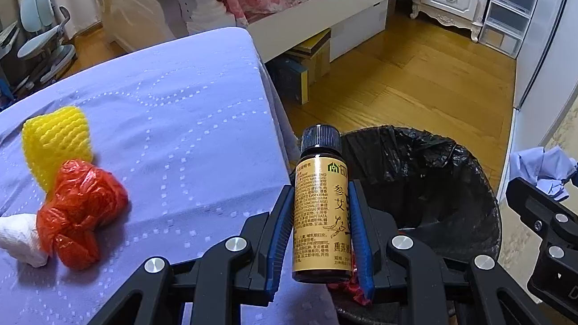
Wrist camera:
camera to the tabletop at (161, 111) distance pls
21.3 centimetres.
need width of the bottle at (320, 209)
2.2 centimetres.
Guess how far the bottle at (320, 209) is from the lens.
10.0 centimetres.
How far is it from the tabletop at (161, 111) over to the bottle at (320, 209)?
18.5 centimetres.
